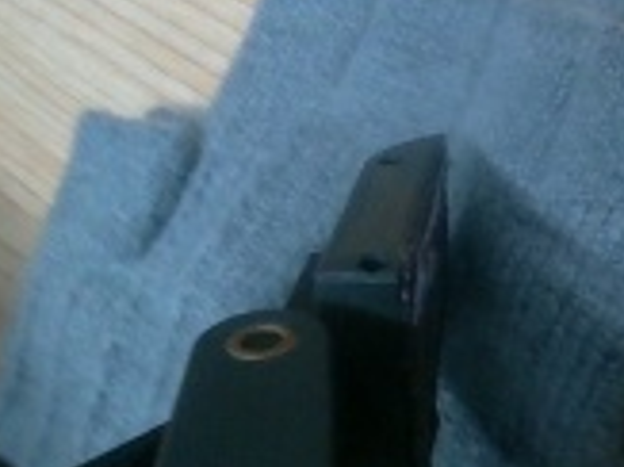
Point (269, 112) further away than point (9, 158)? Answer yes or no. No.
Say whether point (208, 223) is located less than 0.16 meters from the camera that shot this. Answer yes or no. Yes.
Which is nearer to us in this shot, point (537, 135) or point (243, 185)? Point (537, 135).
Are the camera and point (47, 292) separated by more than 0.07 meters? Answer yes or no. Yes.
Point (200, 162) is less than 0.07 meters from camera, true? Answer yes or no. No.
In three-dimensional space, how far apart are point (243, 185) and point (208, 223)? ~0.007 meters.
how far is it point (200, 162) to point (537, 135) ~0.059 meters.
